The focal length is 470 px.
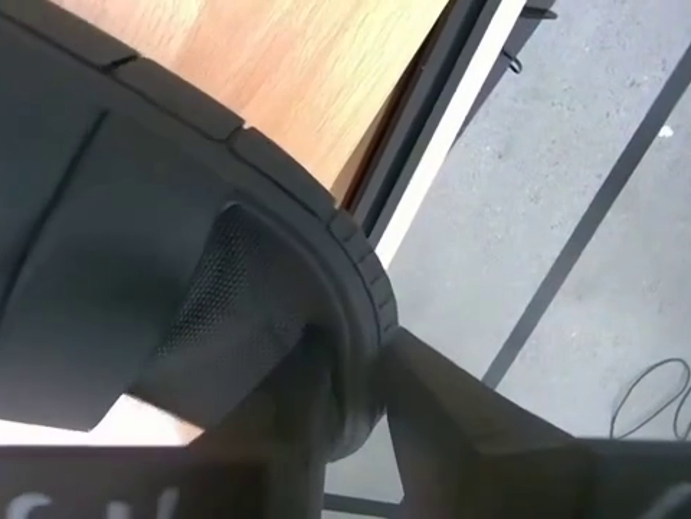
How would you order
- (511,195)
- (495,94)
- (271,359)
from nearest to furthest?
(271,359)
(495,94)
(511,195)

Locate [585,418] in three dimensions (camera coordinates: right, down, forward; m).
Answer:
(0.855, 0.571, 1.709)

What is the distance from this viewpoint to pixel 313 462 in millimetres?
71

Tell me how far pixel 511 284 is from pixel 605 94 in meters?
0.548

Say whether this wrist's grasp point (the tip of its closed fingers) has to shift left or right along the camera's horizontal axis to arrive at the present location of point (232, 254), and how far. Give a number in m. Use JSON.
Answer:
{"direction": "left", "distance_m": 0.028}

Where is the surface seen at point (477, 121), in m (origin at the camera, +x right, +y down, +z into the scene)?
(0.318, -0.334, 1.156)

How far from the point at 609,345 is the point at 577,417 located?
299 mm

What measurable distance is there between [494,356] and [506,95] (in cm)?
76.4

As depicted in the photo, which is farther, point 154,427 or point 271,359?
point 154,427

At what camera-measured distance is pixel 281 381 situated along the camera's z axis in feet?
0.247

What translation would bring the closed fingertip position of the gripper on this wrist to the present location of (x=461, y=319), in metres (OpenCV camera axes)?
(0.330, 0.154, 1.263)

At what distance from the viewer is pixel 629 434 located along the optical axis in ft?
5.971

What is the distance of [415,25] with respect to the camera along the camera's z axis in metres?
0.168

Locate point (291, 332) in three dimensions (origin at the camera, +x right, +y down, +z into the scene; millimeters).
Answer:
(-12, 16, 104)

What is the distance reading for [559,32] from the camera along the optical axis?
44.48 inches

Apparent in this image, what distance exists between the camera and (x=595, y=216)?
4.499 ft

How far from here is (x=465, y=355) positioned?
143.1cm

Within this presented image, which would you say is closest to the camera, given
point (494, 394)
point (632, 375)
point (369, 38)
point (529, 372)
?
point (494, 394)

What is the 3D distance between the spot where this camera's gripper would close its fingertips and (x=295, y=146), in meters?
0.090

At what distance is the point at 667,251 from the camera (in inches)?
59.27

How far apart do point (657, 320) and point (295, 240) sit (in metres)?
1.859

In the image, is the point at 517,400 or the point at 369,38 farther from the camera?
the point at 517,400

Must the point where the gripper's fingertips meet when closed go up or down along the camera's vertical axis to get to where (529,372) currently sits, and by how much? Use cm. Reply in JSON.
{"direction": "down", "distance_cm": 34.6}

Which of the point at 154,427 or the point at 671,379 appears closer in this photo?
the point at 154,427

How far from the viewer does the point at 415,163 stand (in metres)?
0.214

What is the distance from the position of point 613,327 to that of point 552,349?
23.0cm

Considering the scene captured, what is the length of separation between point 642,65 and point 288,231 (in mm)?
1452
